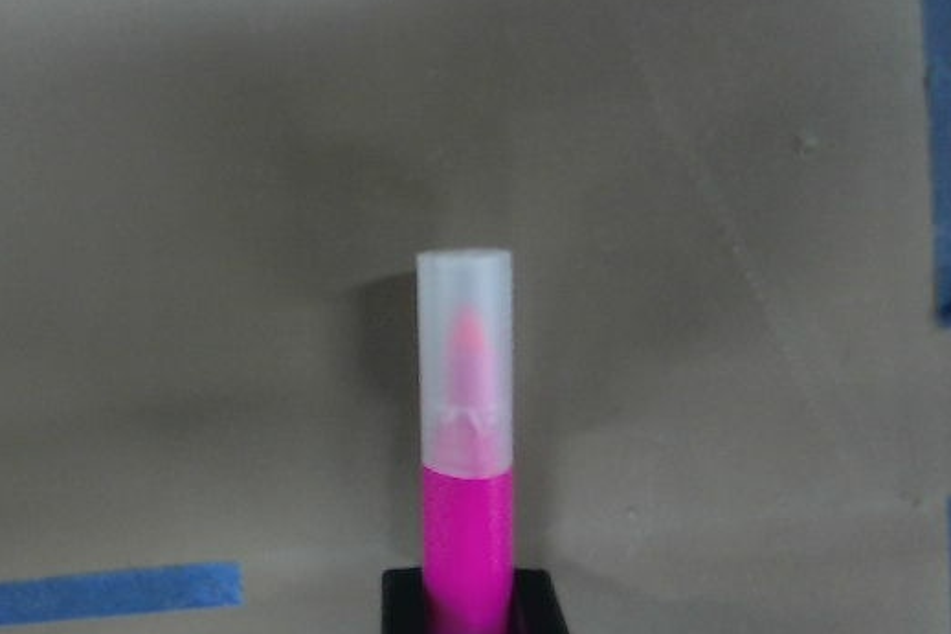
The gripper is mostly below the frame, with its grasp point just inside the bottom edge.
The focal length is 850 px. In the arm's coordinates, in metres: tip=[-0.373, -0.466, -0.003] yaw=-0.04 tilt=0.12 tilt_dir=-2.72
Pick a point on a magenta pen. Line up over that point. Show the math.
Magenta pen: pixel (467, 478)
Going straight down, the gripper lands at: (465, 621)
Offset right in the image: about 0.002 m
Offset up in the image: about 0.034 m
Image right, in the arm's axes = (cos(yaw), sin(yaw)) = (cos(-0.04), sin(-0.04)) = (0.999, -0.040)
Image up, in the arm's axes = (-sin(yaw), cos(yaw)) = (0.040, 0.999)
Move = offset right * image right + offset up * image up = 0.002 * (0.999, -0.040) + 0.034 * (0.040, 0.999) = (0.003, 0.034) m
New position = tip + move = (-0.373, -0.466) + (0.003, 0.034) = (-0.370, -0.432) m
Distance to move = sqrt(0.003^2 + 0.034^2) = 0.034 m
Lined up before moving (within 0.02 m)? 0.034 >= 0.02, so no
